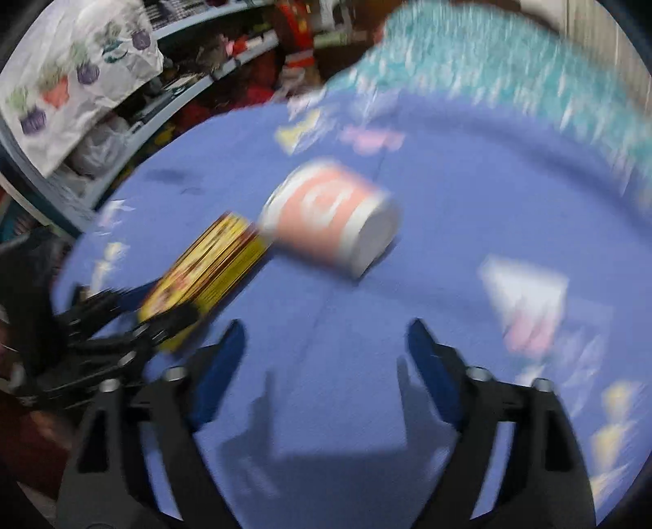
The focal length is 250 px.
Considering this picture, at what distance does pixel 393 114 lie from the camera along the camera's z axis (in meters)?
0.299

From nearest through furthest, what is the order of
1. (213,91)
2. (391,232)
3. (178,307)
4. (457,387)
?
(457,387), (178,307), (391,232), (213,91)

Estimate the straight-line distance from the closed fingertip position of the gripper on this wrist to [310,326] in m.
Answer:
0.038

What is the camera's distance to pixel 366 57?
59.3cm

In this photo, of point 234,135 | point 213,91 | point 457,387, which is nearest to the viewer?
point 457,387

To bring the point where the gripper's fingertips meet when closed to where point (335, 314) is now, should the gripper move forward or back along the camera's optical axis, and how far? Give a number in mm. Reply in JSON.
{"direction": "forward", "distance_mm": 37}

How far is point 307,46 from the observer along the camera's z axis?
1264 millimetres

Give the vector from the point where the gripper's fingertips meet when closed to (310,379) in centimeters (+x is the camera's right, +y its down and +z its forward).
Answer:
(-1.1, 3.7, 1.7)

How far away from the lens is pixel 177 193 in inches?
11.67

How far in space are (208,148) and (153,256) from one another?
21.9 centimetres

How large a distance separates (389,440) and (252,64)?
1.830m

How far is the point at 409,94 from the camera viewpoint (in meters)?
0.311

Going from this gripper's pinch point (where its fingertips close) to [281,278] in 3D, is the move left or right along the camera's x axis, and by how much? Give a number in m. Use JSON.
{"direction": "left", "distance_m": 0.035}

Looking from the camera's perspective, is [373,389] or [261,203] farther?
[261,203]

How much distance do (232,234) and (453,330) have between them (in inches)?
6.82

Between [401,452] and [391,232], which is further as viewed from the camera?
[391,232]

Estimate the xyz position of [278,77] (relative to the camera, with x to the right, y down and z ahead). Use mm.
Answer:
(-349, -1377, 1477)

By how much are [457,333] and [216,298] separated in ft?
0.560

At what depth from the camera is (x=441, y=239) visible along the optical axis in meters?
0.183

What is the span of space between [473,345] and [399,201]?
0.136 metres

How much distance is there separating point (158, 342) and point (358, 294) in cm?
13.6

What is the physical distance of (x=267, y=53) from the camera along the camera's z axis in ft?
4.118

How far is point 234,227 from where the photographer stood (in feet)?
0.619

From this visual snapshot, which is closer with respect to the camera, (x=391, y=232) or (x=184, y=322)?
(x=184, y=322)

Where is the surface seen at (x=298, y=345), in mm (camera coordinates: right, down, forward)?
(-18, 55, 159)

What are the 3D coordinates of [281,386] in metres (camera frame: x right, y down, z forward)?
(-0.029, 0.080, 0.146)

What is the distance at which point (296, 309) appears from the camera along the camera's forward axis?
0.570 ft
